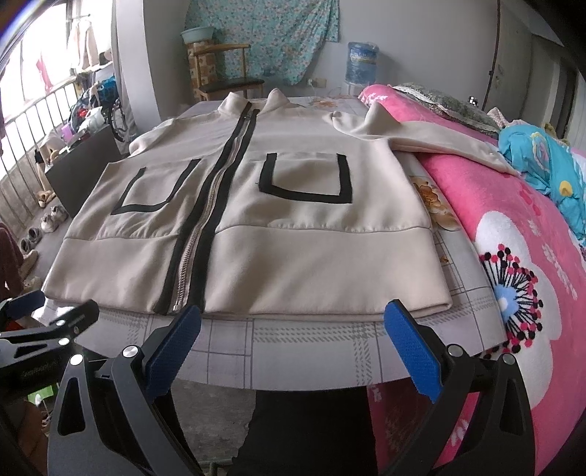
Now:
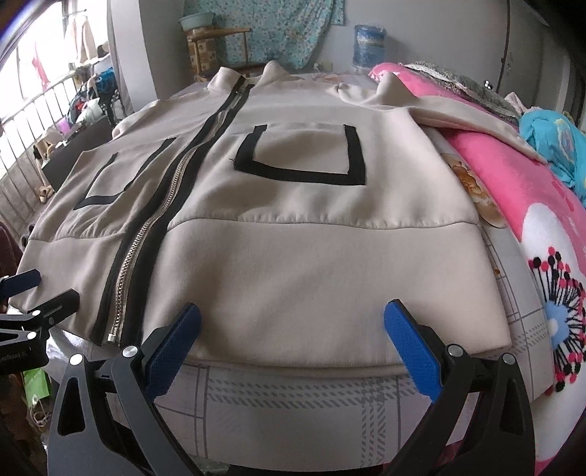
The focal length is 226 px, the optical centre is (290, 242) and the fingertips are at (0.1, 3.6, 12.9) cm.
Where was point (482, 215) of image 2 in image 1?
[438, 222]
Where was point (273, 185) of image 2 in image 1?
[288, 203]
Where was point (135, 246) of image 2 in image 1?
[191, 243]
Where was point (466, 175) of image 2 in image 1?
[430, 193]
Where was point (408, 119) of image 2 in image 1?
[387, 149]
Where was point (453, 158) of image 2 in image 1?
[422, 179]
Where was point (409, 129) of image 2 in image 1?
[387, 158]
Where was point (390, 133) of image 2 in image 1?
[373, 161]
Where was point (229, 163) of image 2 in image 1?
[255, 186]
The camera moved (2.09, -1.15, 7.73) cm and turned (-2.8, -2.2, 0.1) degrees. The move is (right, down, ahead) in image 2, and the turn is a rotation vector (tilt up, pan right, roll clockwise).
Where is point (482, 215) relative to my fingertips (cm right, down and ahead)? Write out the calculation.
Match in image 1: (438, 222)
Lens distortion: too large to triangulate
Depth ~ 13.9 cm
Right of the camera ~ 16.4 cm
Down from the camera ~ -2.3 cm
Offset = (right, down, depth) - fingertips = (16.4, -2.3, 13.9) - (0.1, 3.6, 12.9) = (16.3, -5.9, 1.0) cm
Between the fingers? no
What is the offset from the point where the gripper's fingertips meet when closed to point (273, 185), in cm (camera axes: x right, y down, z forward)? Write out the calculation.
Match in image 1: (288, 203)
Lens distortion: small
Corrected for the turn = (288, 203) rotated by (2.8, 2.2, -0.1) degrees = (297, 191)
Parallax in x = 297 - 273 = 24 px
Pixels from centre = 297 - 290 = 7 px
Depth = (focal length * move right - pixels from centre * move ahead) / parallax = (226 * 2.09 - 7 * 7.73) / 24 = (472.34 - 54.11) / 24 = 418.23 / 24 = 17.4 cm
Right of the camera = (x - centre x) * depth / focal length = (273 - 290) * 17.4 / 226 = -1.3 cm
Down from the camera = (y - centre y) * depth / focal length = (185 - 242) * 17.4 / 226 = -4.4 cm
Offset = (right, down, depth) - fingertips = (-1.3, -4.4, 17.4) - (0.1, 3.6, 12.9) = (-1.4, -8.0, 4.5) cm
Between the fingers? no
